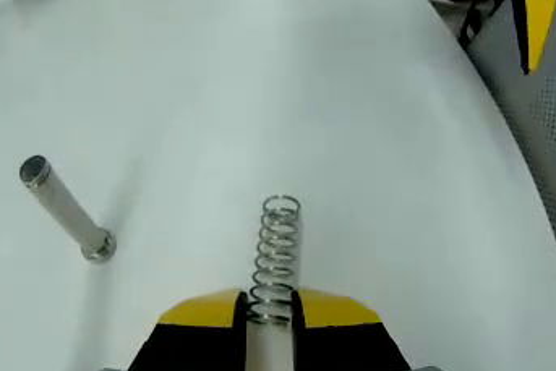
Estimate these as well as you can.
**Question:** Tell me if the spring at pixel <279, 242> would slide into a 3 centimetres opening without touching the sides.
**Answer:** yes

